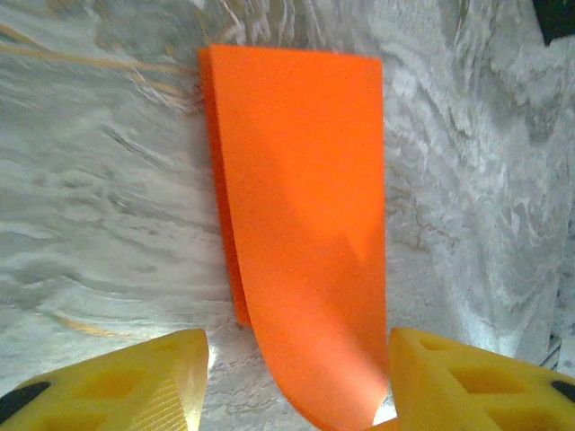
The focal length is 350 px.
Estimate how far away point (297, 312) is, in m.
0.154
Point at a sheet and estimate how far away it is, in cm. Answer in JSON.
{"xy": [296, 180], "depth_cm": 14.3}
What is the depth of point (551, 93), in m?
0.371
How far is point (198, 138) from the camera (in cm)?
12.1
